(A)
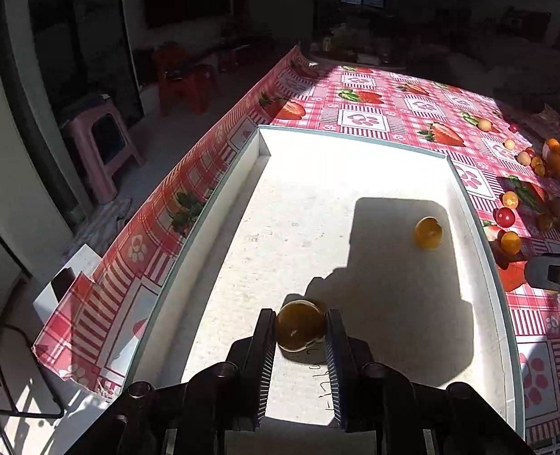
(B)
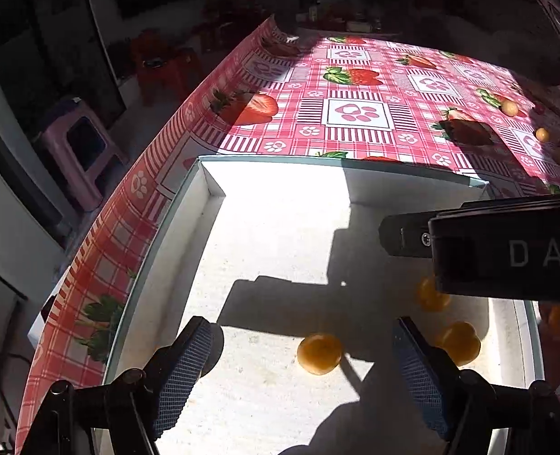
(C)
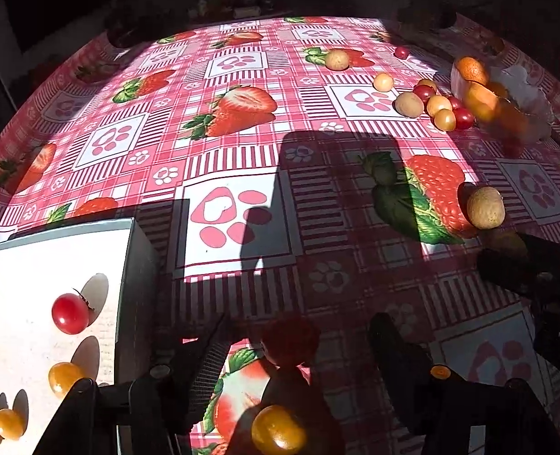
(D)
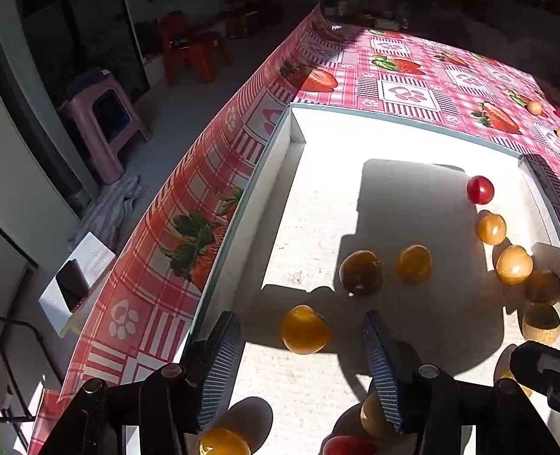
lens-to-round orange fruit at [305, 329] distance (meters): 0.113
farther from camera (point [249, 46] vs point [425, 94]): point [249, 46]
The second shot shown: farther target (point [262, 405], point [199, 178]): point [199, 178]
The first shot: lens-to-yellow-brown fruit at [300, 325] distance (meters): 0.109
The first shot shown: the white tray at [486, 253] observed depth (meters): 0.160
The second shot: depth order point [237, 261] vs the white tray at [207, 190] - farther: white tray at [207, 190]
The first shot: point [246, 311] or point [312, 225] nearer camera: point [246, 311]
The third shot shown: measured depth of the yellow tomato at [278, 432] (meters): 0.079
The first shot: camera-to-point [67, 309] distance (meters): 0.109
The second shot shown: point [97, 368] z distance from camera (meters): 0.119
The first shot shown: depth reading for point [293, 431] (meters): 0.116
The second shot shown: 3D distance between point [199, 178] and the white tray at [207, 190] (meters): 0.017
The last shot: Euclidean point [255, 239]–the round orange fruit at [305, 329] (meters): 0.068
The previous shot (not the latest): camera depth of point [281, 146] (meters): 0.193
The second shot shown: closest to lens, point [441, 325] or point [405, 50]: point [441, 325]
